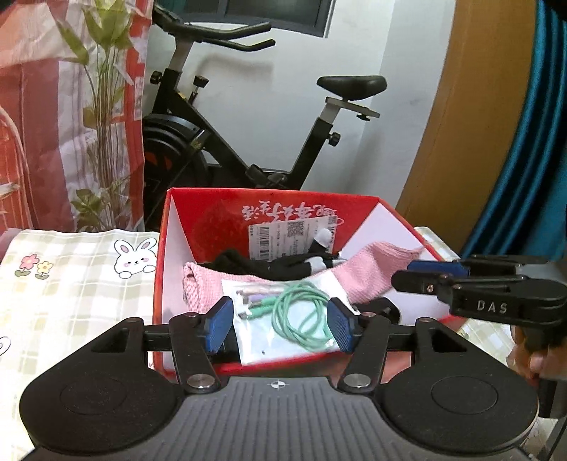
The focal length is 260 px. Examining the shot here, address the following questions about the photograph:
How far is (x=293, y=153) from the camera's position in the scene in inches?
47.69

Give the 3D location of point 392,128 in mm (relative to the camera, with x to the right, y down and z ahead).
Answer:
(428, -425, 872)

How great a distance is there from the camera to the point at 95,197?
598mm

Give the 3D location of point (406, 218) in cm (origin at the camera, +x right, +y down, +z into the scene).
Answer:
(37.9, -6.6, 72.0)

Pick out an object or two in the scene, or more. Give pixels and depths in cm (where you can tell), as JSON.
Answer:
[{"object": "exercise bike", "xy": [215, 142], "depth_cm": 92.2}, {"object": "red box", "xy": [269, 193], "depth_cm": 33.1}, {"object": "tall plant", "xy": [103, 106], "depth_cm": 51.6}, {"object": "green cable", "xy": [291, 319]}, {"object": "wooden door", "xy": [461, 124], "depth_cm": 54.2}]

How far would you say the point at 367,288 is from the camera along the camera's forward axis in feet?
1.069

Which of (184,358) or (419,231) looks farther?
(419,231)

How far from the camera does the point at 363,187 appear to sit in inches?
44.01

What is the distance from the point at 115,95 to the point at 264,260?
0.634m

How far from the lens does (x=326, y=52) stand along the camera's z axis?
943 mm

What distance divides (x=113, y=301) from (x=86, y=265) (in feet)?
0.304

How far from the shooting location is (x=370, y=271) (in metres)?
0.332

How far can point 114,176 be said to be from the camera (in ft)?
2.216

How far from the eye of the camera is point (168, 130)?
33.66 inches

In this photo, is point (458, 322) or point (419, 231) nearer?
point (458, 322)

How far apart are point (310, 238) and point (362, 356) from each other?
0.319 metres

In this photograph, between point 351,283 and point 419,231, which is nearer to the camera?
point 351,283

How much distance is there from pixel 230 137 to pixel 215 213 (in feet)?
3.134
